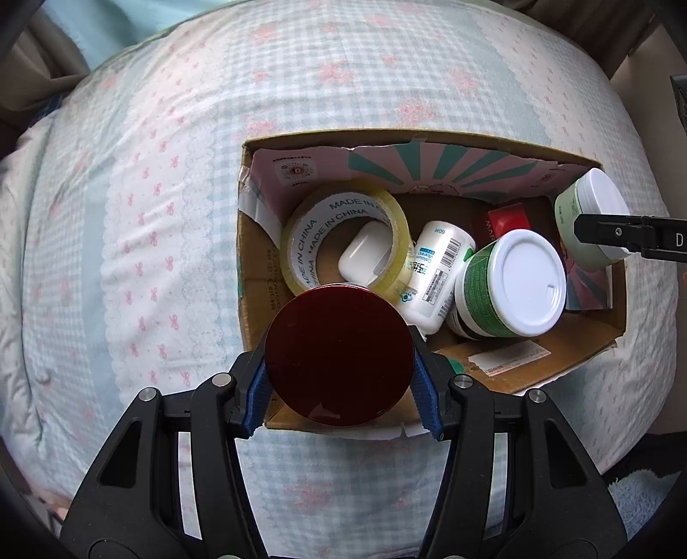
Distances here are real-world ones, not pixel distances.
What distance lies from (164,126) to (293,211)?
0.787 feet

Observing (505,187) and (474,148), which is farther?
(505,187)

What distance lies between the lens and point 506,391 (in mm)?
128

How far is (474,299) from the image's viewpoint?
6.04 inches

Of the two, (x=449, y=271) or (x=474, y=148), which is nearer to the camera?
(x=474, y=148)

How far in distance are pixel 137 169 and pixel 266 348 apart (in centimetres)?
31.9

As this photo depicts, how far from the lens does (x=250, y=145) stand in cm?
14.4

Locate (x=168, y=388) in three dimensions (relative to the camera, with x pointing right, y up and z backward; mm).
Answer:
(-188, -135, -214)

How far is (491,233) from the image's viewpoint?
0.669ft

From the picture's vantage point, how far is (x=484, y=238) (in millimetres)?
218

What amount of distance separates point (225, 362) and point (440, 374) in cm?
20.9

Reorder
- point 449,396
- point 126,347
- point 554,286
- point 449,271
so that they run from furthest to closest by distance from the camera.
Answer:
point 126,347 → point 449,271 → point 554,286 → point 449,396

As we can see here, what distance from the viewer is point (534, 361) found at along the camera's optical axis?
14.9cm

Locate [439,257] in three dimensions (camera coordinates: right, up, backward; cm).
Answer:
(7.1, 0.4, -18.8)

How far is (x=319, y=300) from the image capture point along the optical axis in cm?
9.3

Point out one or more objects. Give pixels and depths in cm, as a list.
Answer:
- bed [142, 180]: 24.4 cm

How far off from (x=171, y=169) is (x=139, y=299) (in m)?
0.15

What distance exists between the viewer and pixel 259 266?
6.08 inches
